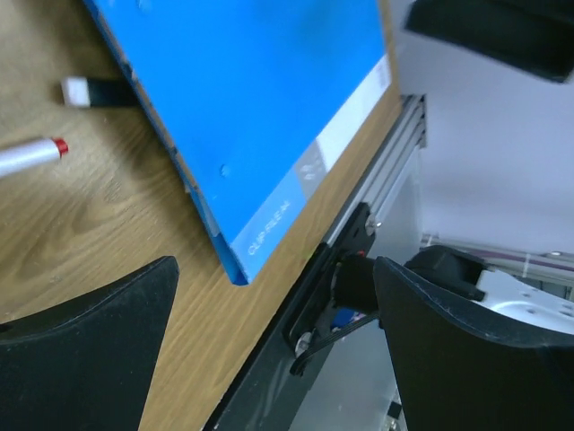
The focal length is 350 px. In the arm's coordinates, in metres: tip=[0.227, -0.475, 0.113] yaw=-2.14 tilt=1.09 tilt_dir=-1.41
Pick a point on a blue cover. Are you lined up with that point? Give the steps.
Blue cover: at (244, 80)
Where the gripper would land if lowered vertically: (143, 229)
Offset right in the picture ~ 0.053 m
Offset up in the picture ~ 0.085 m
Picture right, in the arm's axes = (cos(yaw), sin(yaw)) = (cos(-2.14), sin(-2.14)) = (-0.539, -0.842)
Picture up, in the arm's axes = (-sin(yaw), cos(yaw)) = (0.842, -0.539)
Move = offset right * picture right + offset up * picture up = 0.053 * (-0.539, -0.842) + 0.085 * (0.842, -0.539) = (0.043, -0.090) m
Target = tip + move = (0.227, -0.475) + (0.043, -0.090) = (0.270, -0.565) m
Distance to move = sqrt(0.043**2 + (-0.090)**2) = 0.100 m
Lined up (within 0.02 m)? 0.100 >= 0.02, so no
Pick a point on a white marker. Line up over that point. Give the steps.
White marker: at (39, 152)
Where the gripper would land if lowered vertically: (143, 229)
Offset right in the picture ~ -0.050 m
Offset up in the picture ~ 0.048 m
Picture right, in the arm's axes = (cos(yaw), sin(yaw)) = (cos(-2.14), sin(-2.14)) = (-0.539, -0.842)
Picture up, in the arm's axes = (-sin(yaw), cos(yaw)) = (0.842, -0.539)
Move = offset right * picture right + offset up * picture up = -0.050 * (-0.539, -0.842) + 0.048 * (0.842, -0.539) = (0.067, 0.016) m
Target = tip + move = (0.227, -0.475) + (0.067, 0.016) = (0.294, -0.459) m
Distance to move = sqrt(0.067**2 + 0.016**2) = 0.069 m
Lined up before moving (within 0.02 m)? 0.069 >= 0.02, so no
